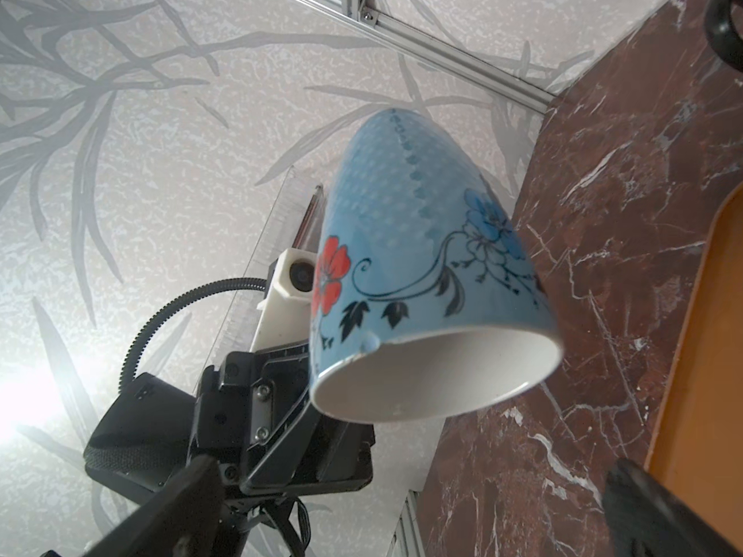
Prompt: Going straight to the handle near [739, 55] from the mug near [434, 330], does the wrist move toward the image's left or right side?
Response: right

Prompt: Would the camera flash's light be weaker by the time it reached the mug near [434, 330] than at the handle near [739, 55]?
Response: no

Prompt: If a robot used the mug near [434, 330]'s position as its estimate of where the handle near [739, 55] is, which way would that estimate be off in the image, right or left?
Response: left

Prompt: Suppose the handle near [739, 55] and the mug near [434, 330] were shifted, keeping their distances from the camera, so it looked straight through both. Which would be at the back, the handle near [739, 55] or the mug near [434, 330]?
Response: the handle

